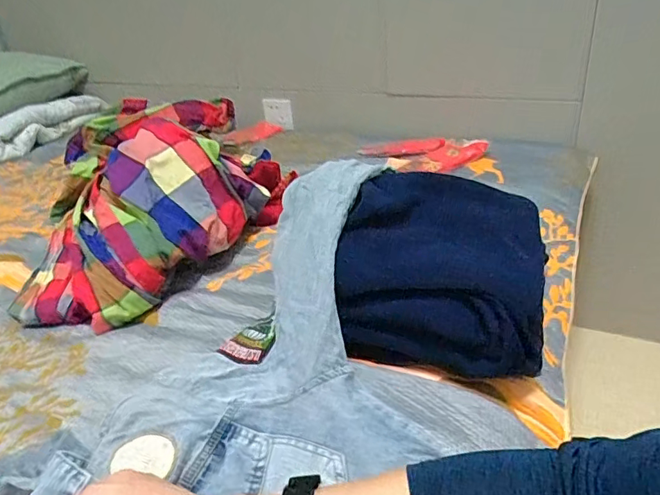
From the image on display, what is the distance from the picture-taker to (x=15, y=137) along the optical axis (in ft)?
4.418

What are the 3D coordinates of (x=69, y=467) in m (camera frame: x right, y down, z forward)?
(-0.201, 0.170, 0.395)

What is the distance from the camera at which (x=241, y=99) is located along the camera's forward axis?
150.0cm

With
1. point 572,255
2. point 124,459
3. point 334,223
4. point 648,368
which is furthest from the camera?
point 648,368

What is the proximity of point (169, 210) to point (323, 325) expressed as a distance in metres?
0.330

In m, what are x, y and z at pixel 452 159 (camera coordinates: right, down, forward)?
(0.263, -0.188, 1.053)

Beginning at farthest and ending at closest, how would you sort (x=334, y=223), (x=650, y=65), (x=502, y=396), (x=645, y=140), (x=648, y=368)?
(x=648, y=368) > (x=645, y=140) > (x=650, y=65) > (x=334, y=223) > (x=502, y=396)

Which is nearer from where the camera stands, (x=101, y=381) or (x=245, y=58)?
(x=101, y=381)

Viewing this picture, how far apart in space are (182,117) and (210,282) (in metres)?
0.505

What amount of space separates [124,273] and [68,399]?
0.164m

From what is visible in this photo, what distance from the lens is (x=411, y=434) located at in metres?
0.450

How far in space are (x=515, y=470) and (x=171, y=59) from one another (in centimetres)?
152.3

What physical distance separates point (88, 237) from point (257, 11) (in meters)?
0.739

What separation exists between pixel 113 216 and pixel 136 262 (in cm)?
8.2

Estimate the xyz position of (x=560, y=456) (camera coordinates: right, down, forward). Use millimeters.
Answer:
(147, 133, 314)

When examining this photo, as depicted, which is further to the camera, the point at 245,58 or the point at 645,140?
the point at 245,58

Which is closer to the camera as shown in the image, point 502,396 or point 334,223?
point 502,396

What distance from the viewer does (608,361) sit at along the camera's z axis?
1240mm

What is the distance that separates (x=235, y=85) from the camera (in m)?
1.460

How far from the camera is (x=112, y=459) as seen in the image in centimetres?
43.9

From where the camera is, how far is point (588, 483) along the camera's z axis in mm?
285

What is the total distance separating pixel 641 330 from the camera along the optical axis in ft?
4.017

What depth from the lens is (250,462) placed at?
44.7 centimetres
